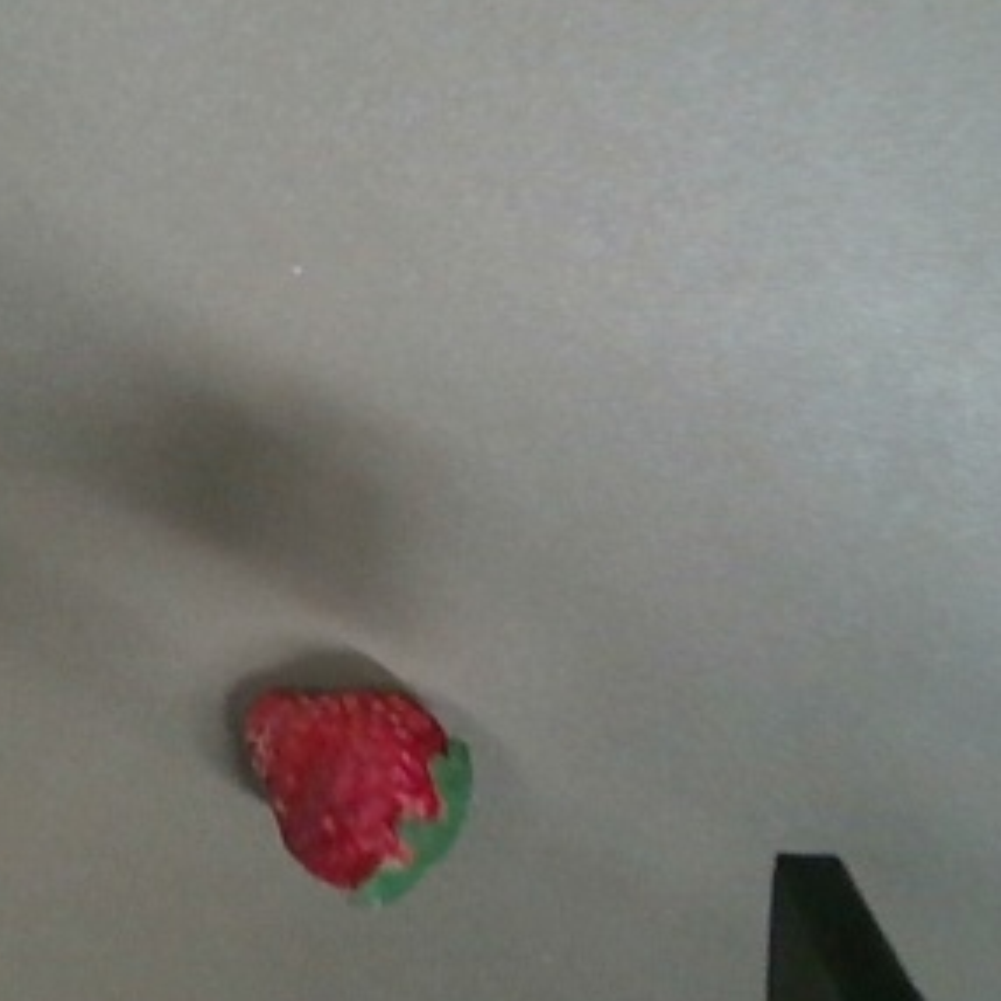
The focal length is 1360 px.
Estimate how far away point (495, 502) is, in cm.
21.4
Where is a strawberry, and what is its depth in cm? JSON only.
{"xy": [365, 778], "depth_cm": 20.6}
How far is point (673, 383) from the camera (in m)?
0.213
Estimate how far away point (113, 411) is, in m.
0.201
